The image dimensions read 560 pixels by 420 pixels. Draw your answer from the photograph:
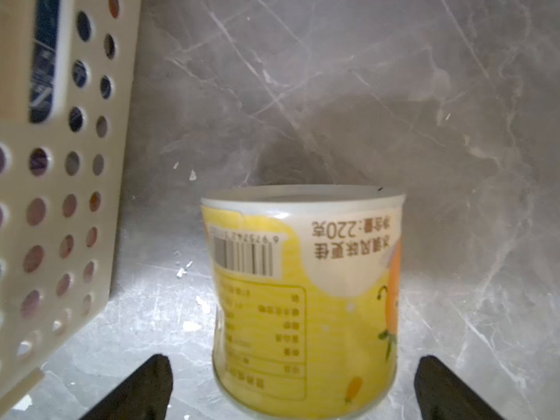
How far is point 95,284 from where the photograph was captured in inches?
5.06

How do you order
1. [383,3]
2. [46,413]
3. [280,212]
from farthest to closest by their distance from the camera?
[46,413]
[383,3]
[280,212]

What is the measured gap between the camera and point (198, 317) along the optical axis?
15.0cm

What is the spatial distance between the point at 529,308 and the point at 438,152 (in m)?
0.107

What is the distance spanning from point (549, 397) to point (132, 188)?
0.278m

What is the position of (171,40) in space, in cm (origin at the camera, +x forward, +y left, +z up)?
(13.4, 5.3, 7.7)

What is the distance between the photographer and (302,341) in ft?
0.241

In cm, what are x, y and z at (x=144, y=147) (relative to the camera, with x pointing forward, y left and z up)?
(13.9, 6.9, 3.0)

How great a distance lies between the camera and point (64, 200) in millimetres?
96

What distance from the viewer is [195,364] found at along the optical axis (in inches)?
6.10

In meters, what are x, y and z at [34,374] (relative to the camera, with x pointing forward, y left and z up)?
(0.098, 0.089, -0.056)

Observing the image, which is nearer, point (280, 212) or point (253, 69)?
point (280, 212)

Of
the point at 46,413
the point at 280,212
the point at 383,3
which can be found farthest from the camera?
the point at 46,413

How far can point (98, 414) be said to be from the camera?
0.069 metres

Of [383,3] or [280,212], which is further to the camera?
[383,3]

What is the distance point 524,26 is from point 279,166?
0.143 meters

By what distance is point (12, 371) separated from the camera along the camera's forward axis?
0.089m

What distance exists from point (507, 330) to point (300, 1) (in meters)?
0.210

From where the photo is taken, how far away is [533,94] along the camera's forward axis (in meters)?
0.140

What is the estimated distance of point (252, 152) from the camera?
14.1 centimetres

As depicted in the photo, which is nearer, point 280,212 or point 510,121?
point 280,212

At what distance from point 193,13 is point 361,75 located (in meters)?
0.087

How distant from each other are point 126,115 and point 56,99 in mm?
45
